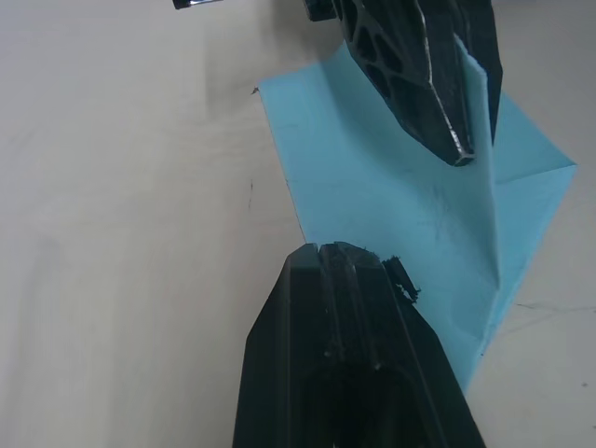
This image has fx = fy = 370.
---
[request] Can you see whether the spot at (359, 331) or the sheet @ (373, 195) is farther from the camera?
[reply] The sheet @ (373, 195), by depth.
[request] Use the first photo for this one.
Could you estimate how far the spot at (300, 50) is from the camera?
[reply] Its depth is about 14.7cm.
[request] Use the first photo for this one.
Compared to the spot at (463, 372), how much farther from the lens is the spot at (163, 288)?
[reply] The spot at (163, 288) is 2.6cm farther back.
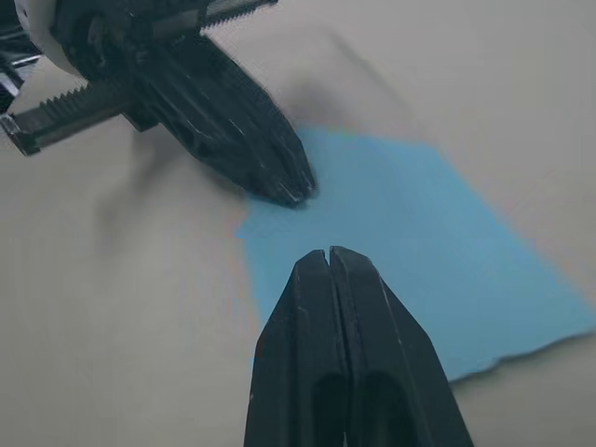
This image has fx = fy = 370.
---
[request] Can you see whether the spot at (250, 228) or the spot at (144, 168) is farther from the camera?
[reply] The spot at (144, 168), I'd say.
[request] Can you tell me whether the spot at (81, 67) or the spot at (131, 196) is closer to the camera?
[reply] Going with the spot at (81, 67).
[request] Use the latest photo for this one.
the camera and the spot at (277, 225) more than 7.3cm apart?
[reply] yes
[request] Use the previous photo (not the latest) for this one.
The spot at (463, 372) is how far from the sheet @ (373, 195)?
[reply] Just about 5.0cm.
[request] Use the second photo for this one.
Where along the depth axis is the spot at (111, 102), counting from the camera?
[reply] Around 13.3cm.
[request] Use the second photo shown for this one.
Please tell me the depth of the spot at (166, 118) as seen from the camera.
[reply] About 13.1cm from the camera.
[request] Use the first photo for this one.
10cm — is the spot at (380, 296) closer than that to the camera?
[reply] yes
